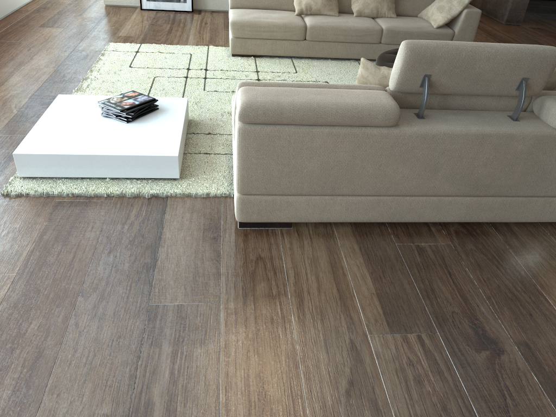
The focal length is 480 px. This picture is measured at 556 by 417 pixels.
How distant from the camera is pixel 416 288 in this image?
2.23 m

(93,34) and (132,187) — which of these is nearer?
(132,187)

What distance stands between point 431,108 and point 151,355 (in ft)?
5.97

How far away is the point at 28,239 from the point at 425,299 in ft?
6.25

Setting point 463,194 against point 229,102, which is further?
point 229,102

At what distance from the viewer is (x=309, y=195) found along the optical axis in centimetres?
244

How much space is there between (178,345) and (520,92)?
2.01m

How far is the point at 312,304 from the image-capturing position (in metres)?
2.10

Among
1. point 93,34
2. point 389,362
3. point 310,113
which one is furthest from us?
point 93,34

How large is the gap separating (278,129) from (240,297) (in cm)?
78

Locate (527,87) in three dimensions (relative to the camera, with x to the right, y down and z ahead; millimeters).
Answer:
(1251, -609, 2415)

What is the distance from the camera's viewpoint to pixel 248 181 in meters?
2.35

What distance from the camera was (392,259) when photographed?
94.1 inches

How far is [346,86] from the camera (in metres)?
2.43

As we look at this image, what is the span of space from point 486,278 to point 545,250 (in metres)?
0.47

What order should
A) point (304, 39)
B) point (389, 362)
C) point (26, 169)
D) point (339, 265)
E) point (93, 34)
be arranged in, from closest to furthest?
point (389, 362) < point (339, 265) < point (26, 169) < point (304, 39) < point (93, 34)

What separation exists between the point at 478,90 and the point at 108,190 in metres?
2.04

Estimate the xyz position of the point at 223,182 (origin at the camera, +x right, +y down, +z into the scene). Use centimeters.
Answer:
(-32, -16, 287)

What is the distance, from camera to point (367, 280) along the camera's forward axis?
2246 millimetres

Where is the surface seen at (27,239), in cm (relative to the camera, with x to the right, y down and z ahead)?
(-122, 15, 234)

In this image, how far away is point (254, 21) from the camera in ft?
15.7

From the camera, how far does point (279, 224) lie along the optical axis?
2.54 m

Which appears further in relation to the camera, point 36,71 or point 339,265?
point 36,71
